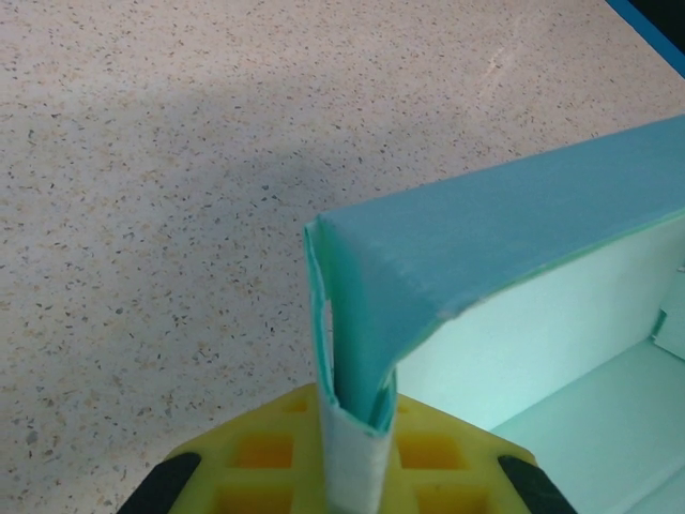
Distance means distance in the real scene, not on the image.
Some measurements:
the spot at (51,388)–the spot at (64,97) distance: 18.1cm
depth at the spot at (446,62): 37.2cm
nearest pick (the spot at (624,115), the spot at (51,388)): the spot at (51,388)
